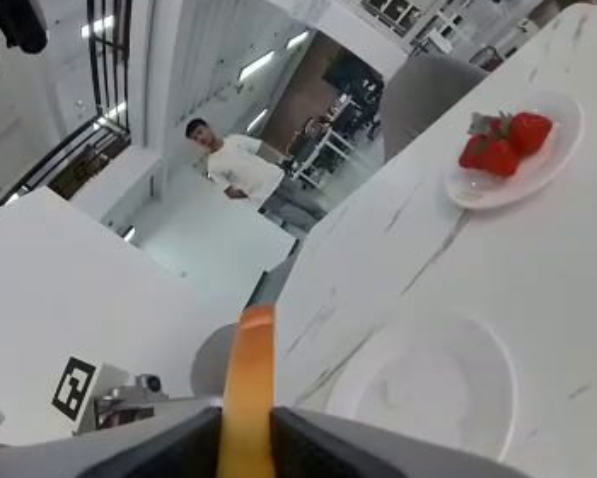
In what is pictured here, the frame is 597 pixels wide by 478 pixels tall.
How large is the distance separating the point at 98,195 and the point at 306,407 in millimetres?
3385

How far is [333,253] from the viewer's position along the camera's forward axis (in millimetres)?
469

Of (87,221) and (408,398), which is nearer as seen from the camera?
(408,398)

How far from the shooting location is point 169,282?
114.4 cm

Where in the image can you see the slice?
[246, 436]

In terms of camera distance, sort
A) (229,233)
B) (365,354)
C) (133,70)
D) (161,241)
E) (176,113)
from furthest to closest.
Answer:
1. (229,233)
2. (161,241)
3. (176,113)
4. (133,70)
5. (365,354)

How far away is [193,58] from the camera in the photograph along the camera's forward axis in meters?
2.69

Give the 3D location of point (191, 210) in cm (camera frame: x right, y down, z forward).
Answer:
(-193.8, -56.4, 447.9)

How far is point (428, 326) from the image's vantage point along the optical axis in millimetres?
191

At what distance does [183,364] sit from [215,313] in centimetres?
31.4

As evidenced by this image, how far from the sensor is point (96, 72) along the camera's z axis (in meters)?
2.52

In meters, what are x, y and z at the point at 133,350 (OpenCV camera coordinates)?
(-0.666, 0.450, 0.840)

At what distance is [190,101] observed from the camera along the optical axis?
341.1 cm

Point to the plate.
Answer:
[423, 384]

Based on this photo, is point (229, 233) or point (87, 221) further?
point (229, 233)

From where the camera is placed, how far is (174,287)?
114.3 centimetres

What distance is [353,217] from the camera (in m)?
0.49

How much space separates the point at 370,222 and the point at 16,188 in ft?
13.63

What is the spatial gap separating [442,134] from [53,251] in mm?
1435
